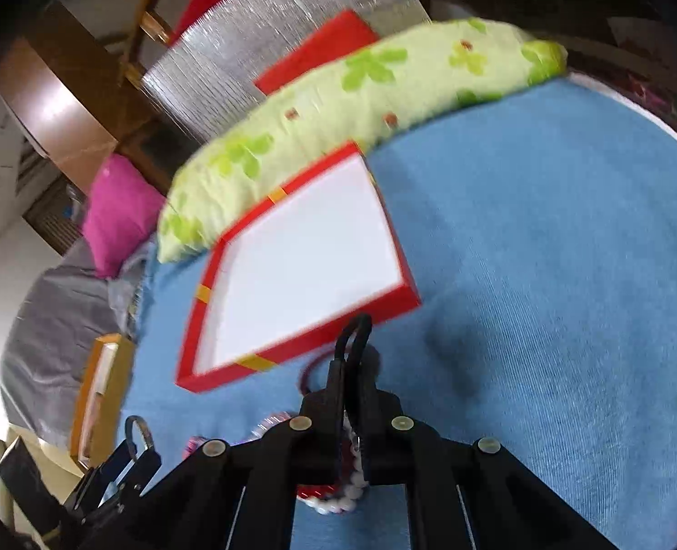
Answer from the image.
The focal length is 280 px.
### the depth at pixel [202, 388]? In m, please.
Its depth is about 0.254 meters.

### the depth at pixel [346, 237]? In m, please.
Its depth is about 0.266 meters.

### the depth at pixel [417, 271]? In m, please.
Its depth is about 0.200 meters.

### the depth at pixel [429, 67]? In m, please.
Its depth is about 0.276 meters.

